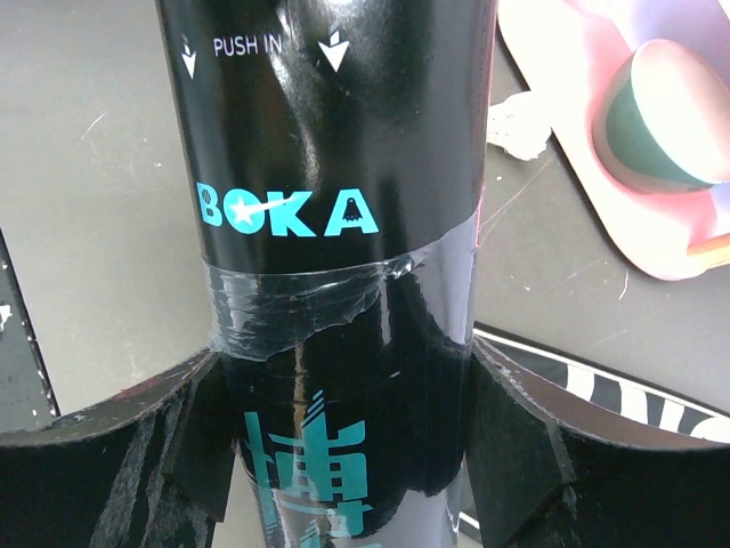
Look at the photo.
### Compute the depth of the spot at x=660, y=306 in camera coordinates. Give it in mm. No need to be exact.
Around 482 millimetres

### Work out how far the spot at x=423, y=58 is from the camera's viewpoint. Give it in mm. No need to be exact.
Around 68 millimetres

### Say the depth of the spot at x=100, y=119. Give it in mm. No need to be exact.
Around 315 millimetres

